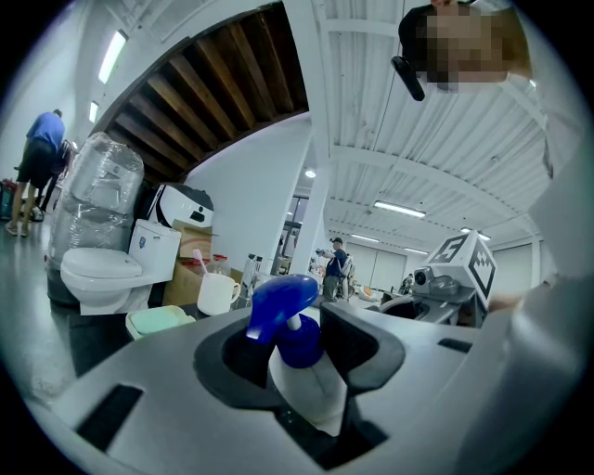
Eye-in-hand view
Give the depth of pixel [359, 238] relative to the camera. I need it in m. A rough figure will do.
roughly 4.60 meters

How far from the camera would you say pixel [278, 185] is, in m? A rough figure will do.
roughly 1.38 meters

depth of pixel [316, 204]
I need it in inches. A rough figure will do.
roughly 85 inches

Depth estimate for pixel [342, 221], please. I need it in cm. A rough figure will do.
roughly 450 centimeters

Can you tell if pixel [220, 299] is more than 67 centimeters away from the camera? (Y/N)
N

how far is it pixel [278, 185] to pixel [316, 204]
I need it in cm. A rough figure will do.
roughly 93 centimeters

